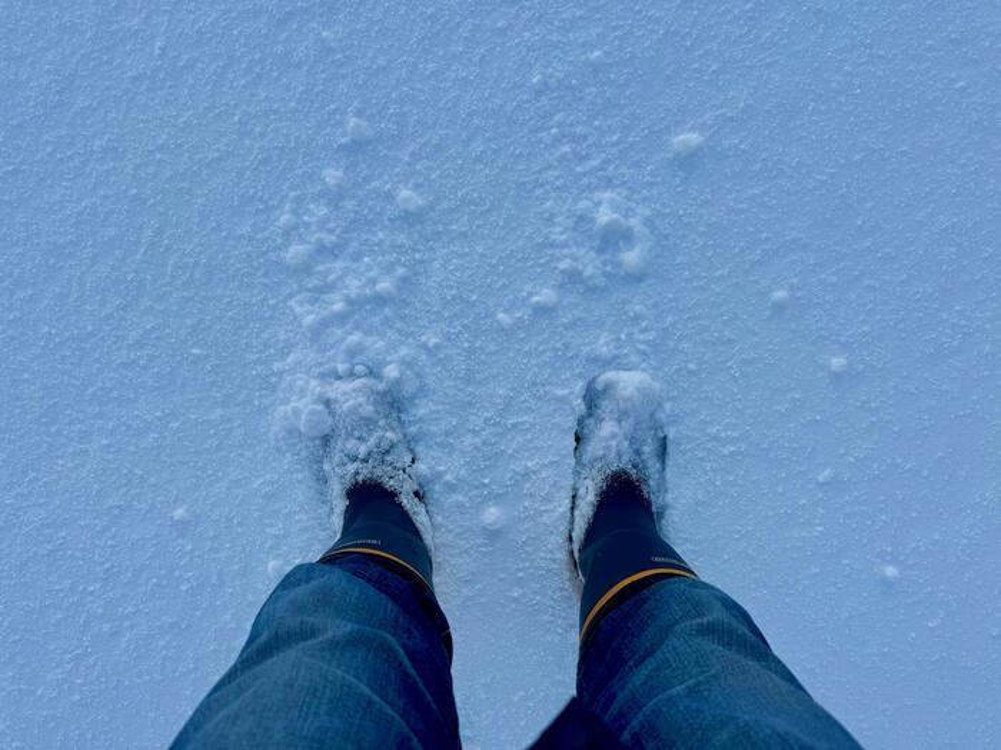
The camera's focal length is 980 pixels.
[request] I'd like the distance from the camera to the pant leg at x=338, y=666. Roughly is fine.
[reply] I'd estimate 72 cm.
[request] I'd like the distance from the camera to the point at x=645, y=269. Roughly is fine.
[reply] I'd estimate 95 cm.
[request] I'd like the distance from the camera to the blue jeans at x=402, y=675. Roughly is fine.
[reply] I'd estimate 76 cm.
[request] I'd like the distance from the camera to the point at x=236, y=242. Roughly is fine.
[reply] I'd estimate 97 cm.
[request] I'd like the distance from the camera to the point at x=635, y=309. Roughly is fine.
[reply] I'd estimate 96 cm.
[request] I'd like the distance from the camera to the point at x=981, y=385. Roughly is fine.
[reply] I'd estimate 96 cm.
